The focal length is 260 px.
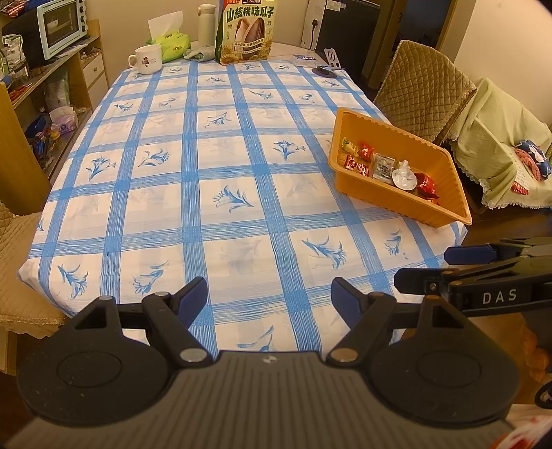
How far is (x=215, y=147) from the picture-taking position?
452 millimetres

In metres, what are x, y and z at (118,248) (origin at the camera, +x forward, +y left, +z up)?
(0.309, 0.207, -0.041)

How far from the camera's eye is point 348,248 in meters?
0.357

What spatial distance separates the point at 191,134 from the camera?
473 millimetres

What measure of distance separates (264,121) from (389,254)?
0.364 m

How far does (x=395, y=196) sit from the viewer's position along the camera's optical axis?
37.0 cm

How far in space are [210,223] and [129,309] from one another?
0.885 feet

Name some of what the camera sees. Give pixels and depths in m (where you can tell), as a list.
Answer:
- phone stand (332, 63): 0.723 m
- checked tablecloth (220, 172): 0.416 m
- big sunflower-seed bag (247, 31): 0.655 m
- tissue pack (172, 45): 0.691 m
- orange tray (445, 204)
- white mug (147, 58): 0.604 m

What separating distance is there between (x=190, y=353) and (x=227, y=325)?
0.760 ft

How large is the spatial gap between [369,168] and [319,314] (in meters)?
0.307

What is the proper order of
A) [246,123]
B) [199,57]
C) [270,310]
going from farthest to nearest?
[199,57]
[246,123]
[270,310]

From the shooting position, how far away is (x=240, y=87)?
2.035 feet

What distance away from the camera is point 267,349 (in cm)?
26.4

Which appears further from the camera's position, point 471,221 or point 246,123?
point 246,123

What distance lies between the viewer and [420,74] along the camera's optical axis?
83.6 centimetres

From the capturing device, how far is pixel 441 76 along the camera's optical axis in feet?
2.432

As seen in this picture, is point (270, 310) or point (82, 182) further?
point (82, 182)

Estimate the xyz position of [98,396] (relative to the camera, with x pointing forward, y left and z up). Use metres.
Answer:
(0.038, 0.038, -0.040)
